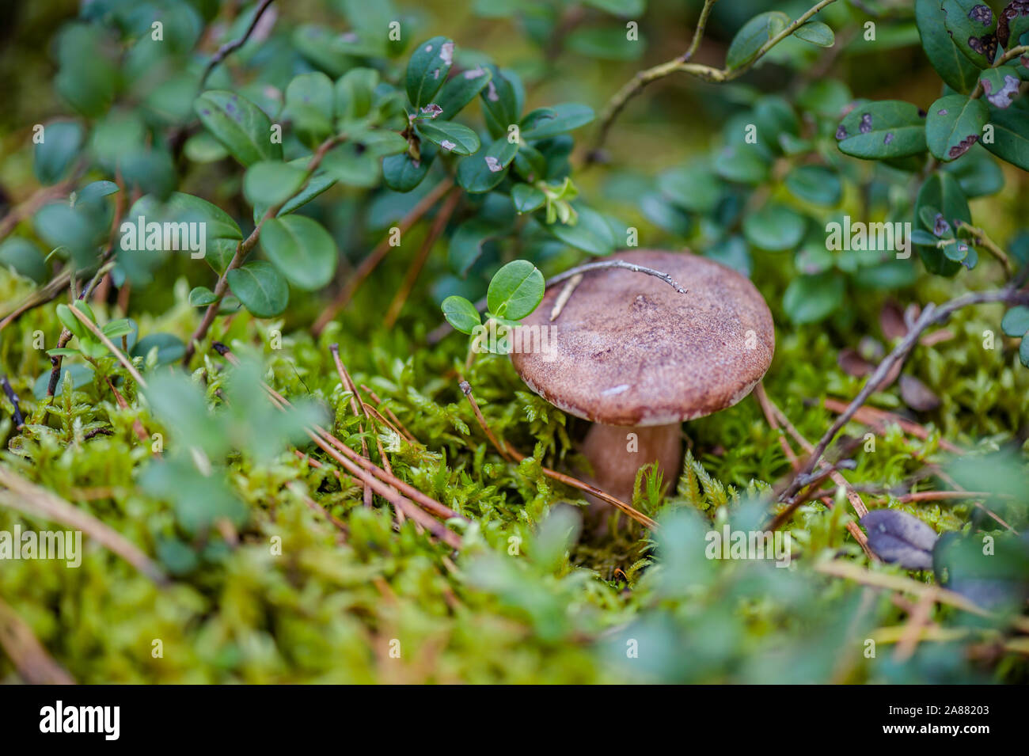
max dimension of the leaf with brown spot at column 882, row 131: 2.1 cm
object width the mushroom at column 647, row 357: 5.0 cm
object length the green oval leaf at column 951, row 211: 2.6 cm
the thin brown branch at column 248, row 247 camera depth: 19.1 cm
